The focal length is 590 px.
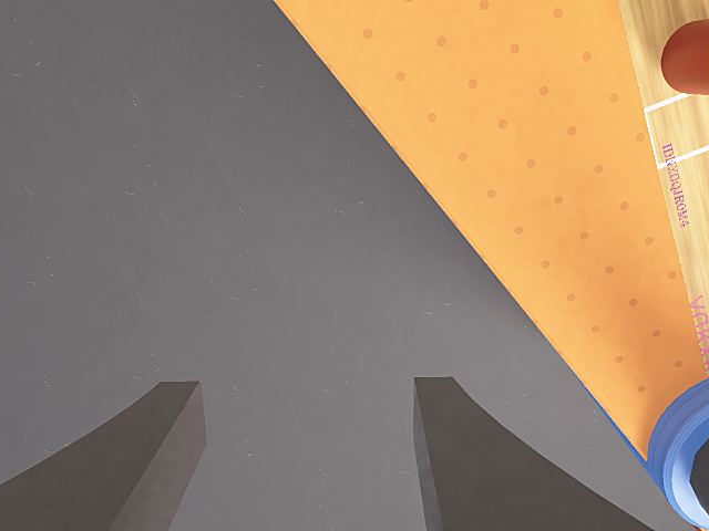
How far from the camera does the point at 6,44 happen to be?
90.0 cm

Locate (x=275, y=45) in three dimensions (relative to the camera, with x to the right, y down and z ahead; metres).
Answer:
(-0.121, -0.336, 0.901)

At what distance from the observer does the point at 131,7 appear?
2.898 feet

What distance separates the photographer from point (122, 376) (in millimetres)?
1078

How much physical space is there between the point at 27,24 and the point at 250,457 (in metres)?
0.822

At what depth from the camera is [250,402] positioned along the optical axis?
109.6 cm

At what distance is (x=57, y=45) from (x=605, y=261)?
90.5 centimetres

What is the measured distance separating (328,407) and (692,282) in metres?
0.883

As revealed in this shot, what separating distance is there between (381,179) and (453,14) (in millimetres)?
721

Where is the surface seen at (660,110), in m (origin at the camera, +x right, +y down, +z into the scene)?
(0.137, -0.070, 0.259)

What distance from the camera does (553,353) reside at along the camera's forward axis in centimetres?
106.9

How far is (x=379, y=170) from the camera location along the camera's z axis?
962 mm

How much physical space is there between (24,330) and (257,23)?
66.4 centimetres

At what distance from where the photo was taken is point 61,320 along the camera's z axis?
3.419ft

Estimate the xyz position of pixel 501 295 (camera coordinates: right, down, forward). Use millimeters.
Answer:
(261, 54, 1032)

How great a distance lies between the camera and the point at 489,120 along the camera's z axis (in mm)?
260

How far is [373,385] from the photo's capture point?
1087mm
